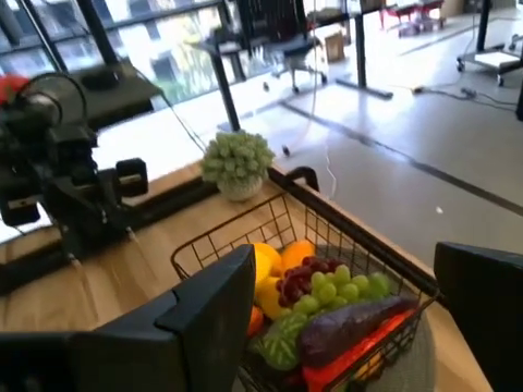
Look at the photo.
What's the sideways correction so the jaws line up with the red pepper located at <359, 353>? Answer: 3.4 cm to the right, more or less.
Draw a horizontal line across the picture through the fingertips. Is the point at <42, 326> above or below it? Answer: In the picture, the point at <42, 326> is below the fingertips.
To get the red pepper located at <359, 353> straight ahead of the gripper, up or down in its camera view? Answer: The answer is down.
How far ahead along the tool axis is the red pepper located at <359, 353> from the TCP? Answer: It's 17.4 cm.
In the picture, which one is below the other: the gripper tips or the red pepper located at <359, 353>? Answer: The red pepper located at <359, 353> appears below the gripper tips in the picture.
